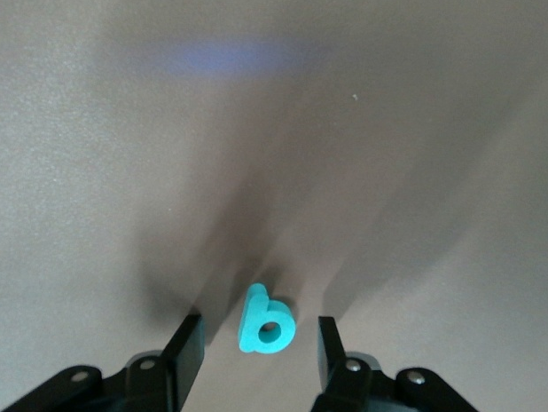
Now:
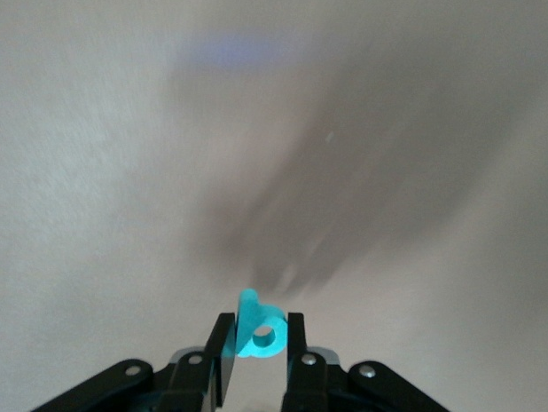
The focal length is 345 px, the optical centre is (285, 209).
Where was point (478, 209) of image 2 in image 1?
[521, 185]
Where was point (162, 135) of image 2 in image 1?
[140, 98]
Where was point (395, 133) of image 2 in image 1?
[431, 94]
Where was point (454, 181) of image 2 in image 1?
[496, 153]
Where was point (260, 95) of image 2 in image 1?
[266, 44]
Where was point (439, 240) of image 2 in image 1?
[476, 223]
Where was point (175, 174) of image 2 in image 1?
[158, 151]
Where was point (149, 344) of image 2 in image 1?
hidden
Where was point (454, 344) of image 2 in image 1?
[487, 341]
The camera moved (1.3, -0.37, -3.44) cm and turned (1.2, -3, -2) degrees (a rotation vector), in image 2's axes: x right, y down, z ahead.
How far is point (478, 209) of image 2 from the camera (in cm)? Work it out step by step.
In image 1: (521, 185)
Lens distortion: small
Without the rotation = (521, 185) rotated by (-1.2, 3, 2) degrees = (549, 200)
Parallax in x = 549 - 478 = 71 px
Pixels from centre = 549 - 285 = 264 px
Depth = (focal length · move right - pixels from centre · move ahead) / parallax = (345 · 1.3 - 264 · (-3.44)) / 71 = (448.5 - (-908.16)) / 71 = 1356.66 / 71 = 19.1 cm
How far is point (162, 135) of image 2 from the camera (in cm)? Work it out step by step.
In image 1: (140, 98)
Lens distortion: small
Without the rotation = (140, 98) rotated by (-1.2, 3, 2) degrees = (165, 103)
Parallax in y = 103 - 135 = -32 px
Pixels from centre = 103 - 209 = -106 px
Depth = (focal length · move down - pixels from centre · move ahead) / parallax = (345 · (-0.37) - (-106) · (-3.44)) / (-32) = (-127.65 - 364.64) / (-32) = -492.29 / (-32) = 15.4 cm
